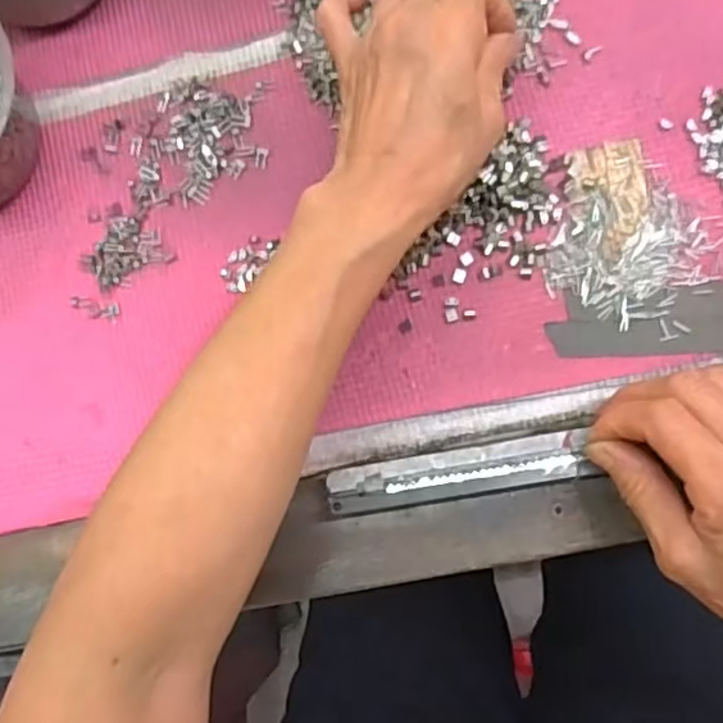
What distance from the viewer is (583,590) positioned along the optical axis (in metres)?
0.48

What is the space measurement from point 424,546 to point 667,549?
0.12 m

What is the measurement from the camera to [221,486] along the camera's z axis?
271mm

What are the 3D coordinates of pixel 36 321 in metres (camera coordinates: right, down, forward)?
(-0.174, -0.020, 0.401)

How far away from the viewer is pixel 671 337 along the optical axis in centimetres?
35.7

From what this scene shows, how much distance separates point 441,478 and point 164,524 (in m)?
0.13

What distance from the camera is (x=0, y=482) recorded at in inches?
15.03

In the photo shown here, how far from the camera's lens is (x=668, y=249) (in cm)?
36.5

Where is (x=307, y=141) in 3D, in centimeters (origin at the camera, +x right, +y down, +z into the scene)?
(-2.9, -11.5, 40.5)

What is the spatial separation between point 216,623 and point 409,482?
4.27 inches

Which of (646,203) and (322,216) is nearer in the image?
(322,216)

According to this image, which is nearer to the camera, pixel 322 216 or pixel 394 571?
pixel 322 216

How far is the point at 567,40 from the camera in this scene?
0.40m

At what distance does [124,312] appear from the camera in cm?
39.5

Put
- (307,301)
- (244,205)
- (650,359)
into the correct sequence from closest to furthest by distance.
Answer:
(307,301)
(650,359)
(244,205)

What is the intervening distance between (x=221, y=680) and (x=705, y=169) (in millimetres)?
757

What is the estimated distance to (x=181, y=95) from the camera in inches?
16.41

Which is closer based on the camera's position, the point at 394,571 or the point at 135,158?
the point at 394,571

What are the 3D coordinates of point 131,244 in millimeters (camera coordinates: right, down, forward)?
(-122, -61, 400)

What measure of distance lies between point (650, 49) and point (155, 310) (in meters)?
0.29

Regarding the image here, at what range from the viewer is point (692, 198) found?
0.37 meters

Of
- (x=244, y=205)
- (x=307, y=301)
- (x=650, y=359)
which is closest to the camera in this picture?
(x=307, y=301)

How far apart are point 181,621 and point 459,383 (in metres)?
0.17
